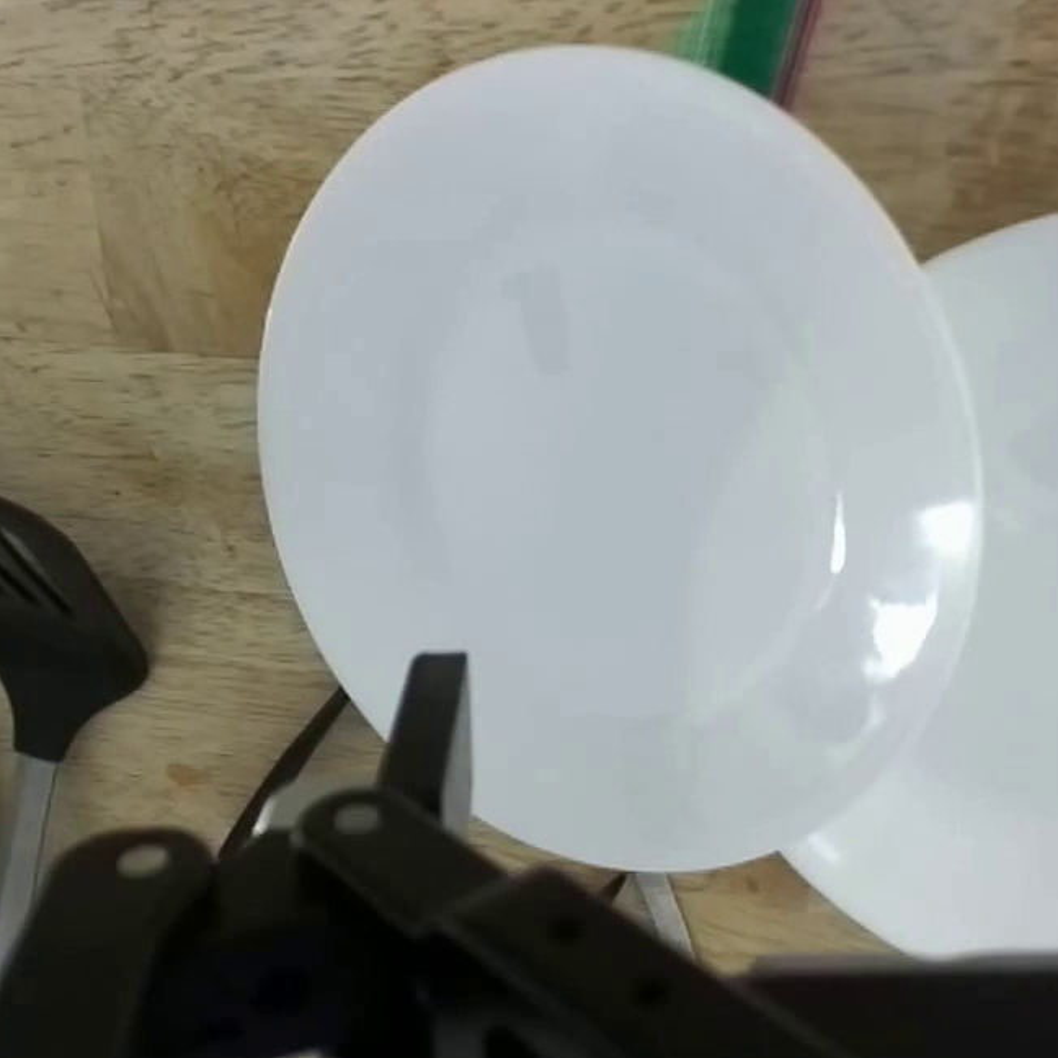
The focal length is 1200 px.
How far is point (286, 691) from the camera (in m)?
0.327
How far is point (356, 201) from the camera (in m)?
0.246
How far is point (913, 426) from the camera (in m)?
0.216
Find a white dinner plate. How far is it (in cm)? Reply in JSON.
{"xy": [621, 471], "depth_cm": 25.9}
